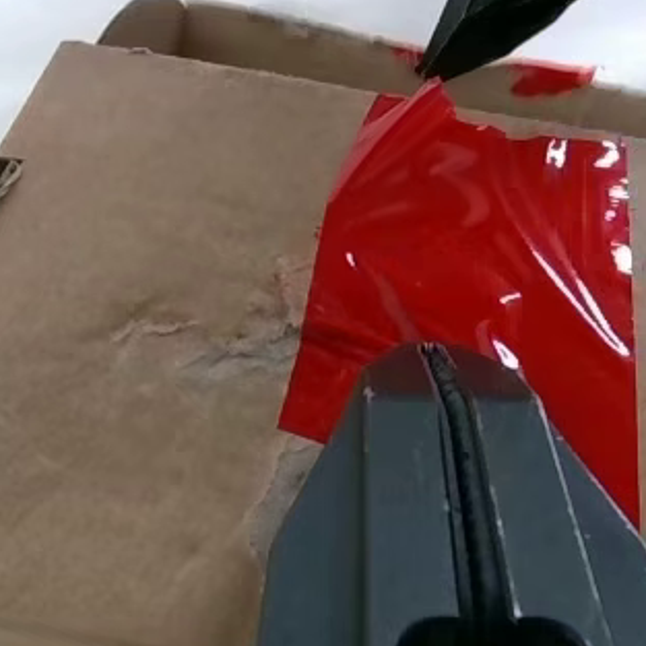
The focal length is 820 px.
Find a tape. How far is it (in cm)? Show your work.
Location: (467, 236)
Edge pixels: (319, 245), (635, 326)
Apparent span = √((635 − 319)² + (326 − 245)²) = 326 px
Real span ≈ 5.0 cm
Depth = focal length × real span ÷ apparent span = 820 × 5.0 ÷ 326 = 12.6 cm
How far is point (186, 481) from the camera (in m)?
0.109
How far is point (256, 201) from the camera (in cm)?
13.5
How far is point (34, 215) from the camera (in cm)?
13.1
